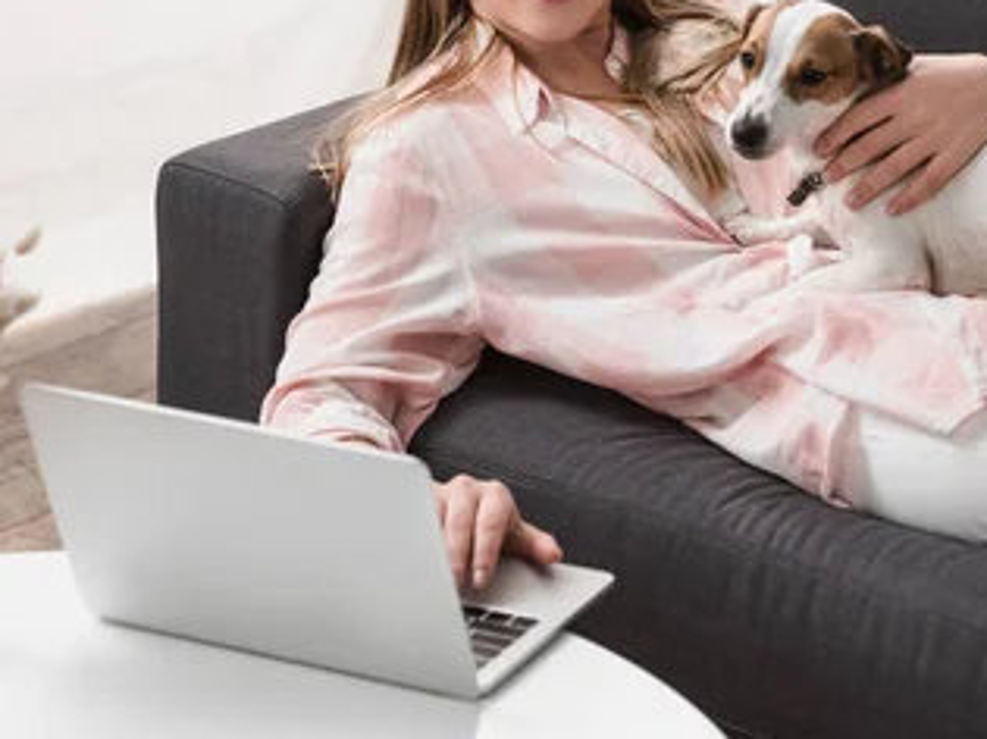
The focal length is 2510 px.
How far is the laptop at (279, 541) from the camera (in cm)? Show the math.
Endpoints: (33, 456), (610, 582)
Real size: about 34.8 cm
Size in the image = sqrt((610 - 33)^2 + (582 - 456)^2) = 591 px
Distance = focal length * real size / size in the image = 2510 * 34.8 / 591 = 147.8 cm
